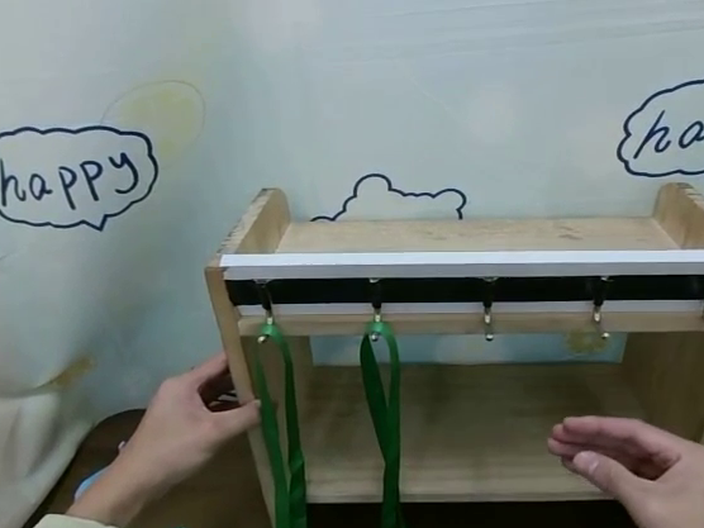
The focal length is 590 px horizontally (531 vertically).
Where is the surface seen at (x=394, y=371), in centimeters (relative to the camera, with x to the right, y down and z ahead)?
(3.3, 8.9, 43.9)

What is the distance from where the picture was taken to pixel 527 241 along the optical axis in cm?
54.9

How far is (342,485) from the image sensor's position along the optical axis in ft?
1.84

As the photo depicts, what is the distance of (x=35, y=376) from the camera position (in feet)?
2.37

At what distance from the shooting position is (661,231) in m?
0.55

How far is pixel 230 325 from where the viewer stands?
1.489ft

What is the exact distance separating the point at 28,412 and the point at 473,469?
51.2 cm

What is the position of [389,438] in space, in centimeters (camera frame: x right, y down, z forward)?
(3.0, 15.4, 46.9)

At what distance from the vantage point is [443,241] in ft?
1.84

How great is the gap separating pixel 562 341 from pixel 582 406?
99mm

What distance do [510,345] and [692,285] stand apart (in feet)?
1.03

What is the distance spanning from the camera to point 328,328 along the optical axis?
1.516ft

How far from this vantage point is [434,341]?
2.408ft

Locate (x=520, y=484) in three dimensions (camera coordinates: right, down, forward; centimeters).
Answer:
(15.8, 23.0, 54.2)

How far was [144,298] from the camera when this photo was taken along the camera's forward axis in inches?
29.47

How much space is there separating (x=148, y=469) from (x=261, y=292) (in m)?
0.16

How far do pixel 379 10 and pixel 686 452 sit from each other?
44.7cm
